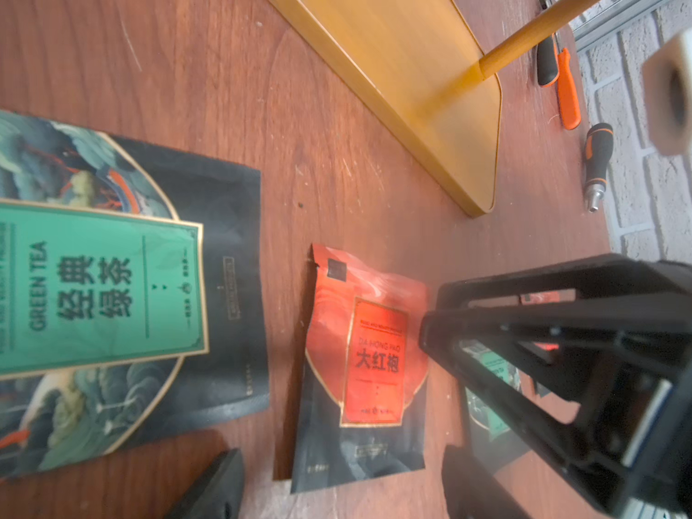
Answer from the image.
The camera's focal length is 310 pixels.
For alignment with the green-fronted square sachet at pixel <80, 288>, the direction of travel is left.
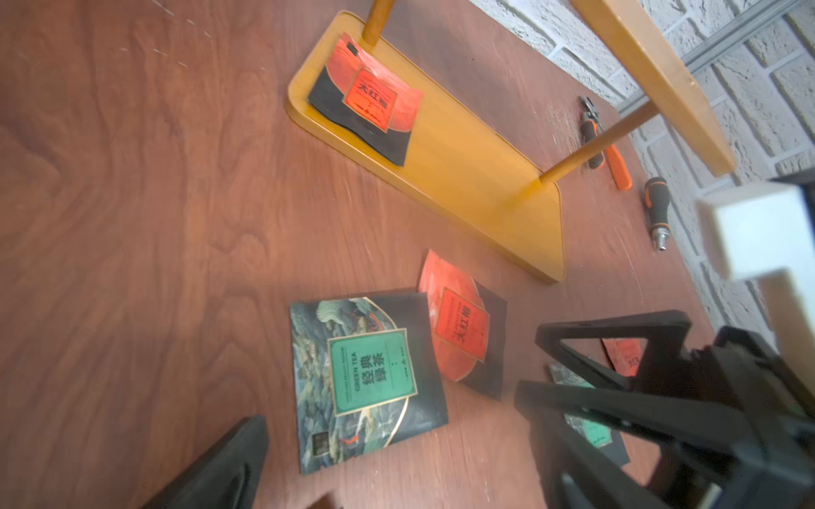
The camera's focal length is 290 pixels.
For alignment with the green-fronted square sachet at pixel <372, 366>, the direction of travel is left.
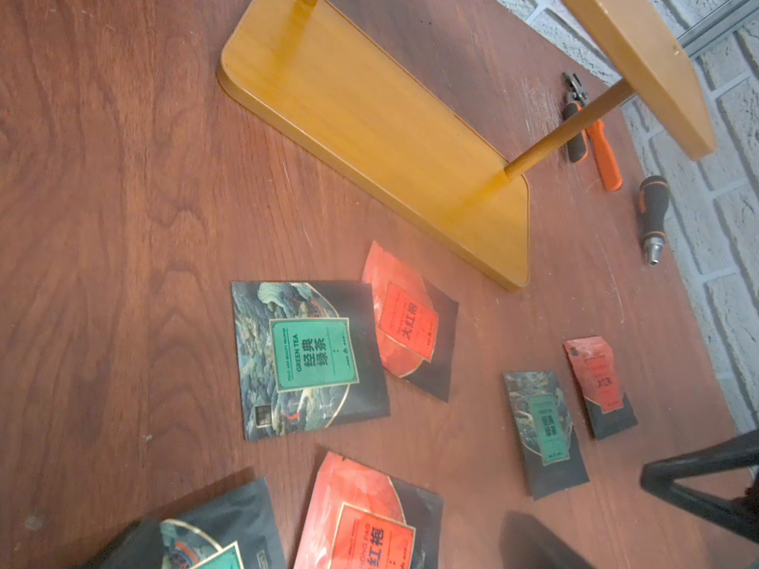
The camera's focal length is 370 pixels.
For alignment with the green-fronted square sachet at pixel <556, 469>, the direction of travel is right.
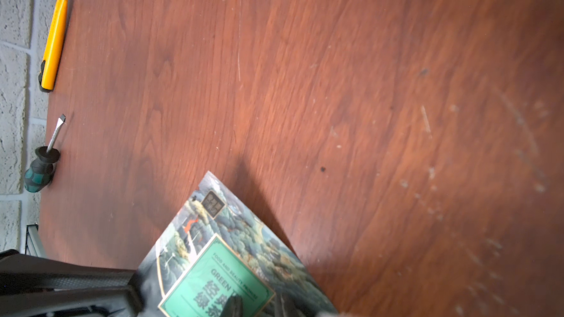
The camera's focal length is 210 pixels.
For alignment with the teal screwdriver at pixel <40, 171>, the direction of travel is left.
